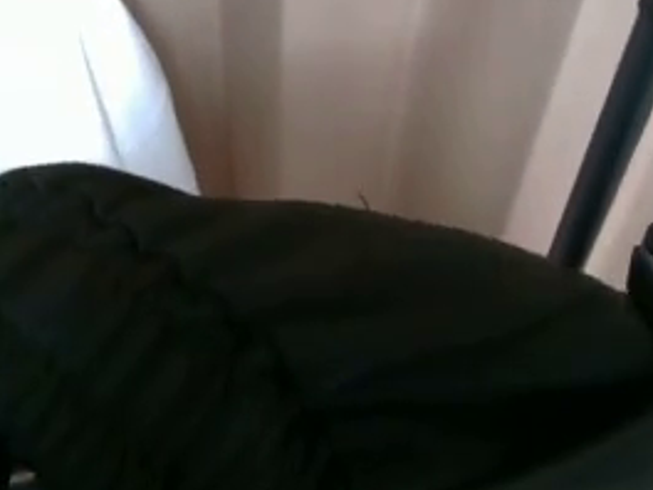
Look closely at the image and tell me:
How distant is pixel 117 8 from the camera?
0.537 m

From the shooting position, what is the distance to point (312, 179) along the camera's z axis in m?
0.715

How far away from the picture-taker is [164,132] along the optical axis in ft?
1.957

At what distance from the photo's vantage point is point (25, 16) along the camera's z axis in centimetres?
52.1

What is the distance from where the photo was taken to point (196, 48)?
62.1 centimetres

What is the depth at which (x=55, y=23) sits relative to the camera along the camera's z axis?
0.529 m

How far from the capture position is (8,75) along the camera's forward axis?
0.538 m
